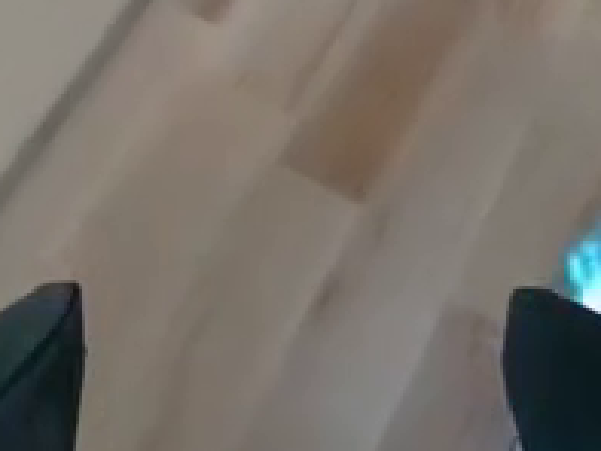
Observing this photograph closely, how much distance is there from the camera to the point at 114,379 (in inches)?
13.82

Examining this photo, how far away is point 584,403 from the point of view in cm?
9.2

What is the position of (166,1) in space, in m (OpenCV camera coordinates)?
(-0.059, -0.097, 0.420)

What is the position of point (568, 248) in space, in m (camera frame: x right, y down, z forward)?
(0.104, 0.008, 0.398)

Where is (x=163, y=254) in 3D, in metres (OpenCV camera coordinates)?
(-0.052, 0.011, 0.373)

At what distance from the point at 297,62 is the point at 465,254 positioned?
0.349 ft

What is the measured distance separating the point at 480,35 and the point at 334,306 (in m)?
0.14

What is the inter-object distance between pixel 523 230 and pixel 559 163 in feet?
0.12

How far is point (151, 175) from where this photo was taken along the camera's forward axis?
385 mm

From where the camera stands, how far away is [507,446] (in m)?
0.36

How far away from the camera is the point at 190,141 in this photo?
39.4 centimetres

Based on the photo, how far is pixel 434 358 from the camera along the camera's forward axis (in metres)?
0.37

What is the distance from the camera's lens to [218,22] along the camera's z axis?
0.42 m

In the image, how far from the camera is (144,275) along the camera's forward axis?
36.8 centimetres

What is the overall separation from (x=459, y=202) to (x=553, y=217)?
3.8 centimetres

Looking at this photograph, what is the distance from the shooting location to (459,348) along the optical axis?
37.4cm
